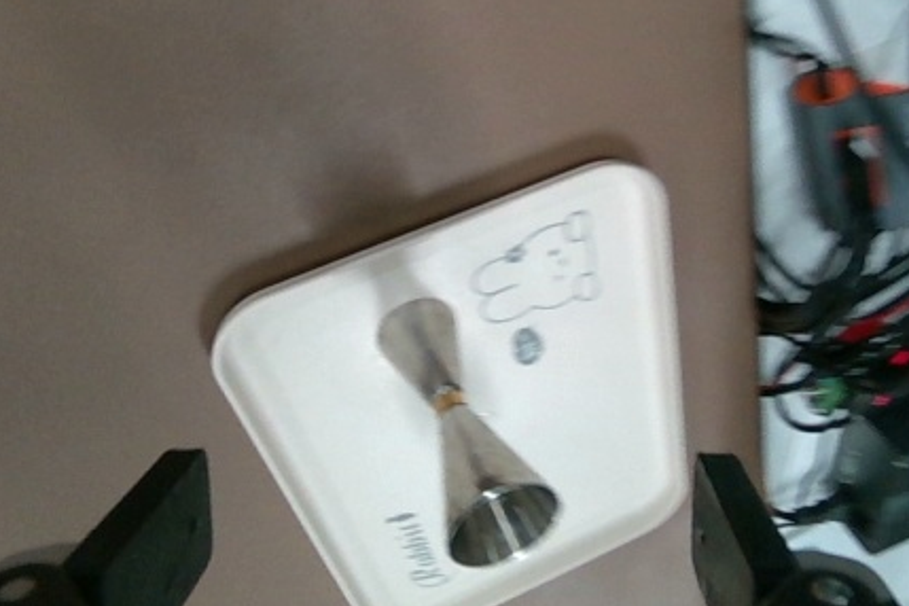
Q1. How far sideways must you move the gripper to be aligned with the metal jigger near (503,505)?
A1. My estimate is 1.0 cm right.

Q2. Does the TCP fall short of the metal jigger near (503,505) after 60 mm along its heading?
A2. yep

